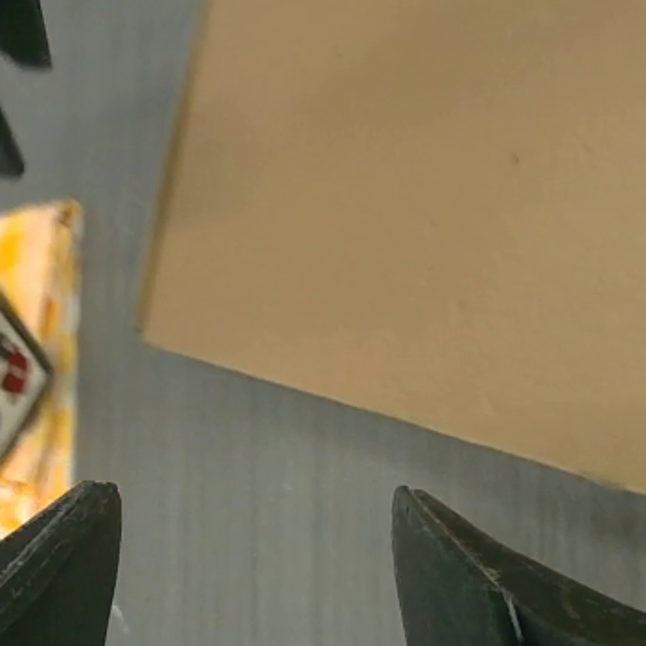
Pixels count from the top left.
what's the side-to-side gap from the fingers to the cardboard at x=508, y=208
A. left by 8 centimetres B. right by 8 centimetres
B
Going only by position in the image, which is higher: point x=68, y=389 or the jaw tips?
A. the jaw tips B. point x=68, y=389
B
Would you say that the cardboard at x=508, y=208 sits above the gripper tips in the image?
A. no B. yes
B
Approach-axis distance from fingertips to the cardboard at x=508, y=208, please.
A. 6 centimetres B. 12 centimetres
B
